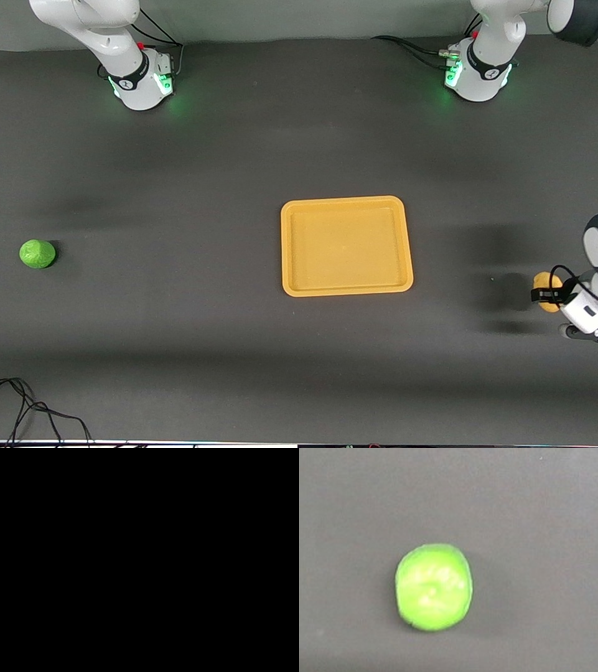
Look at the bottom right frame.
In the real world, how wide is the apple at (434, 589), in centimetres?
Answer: Approximately 6.2 cm.
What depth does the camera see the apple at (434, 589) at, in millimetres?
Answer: Approximately 386 mm.
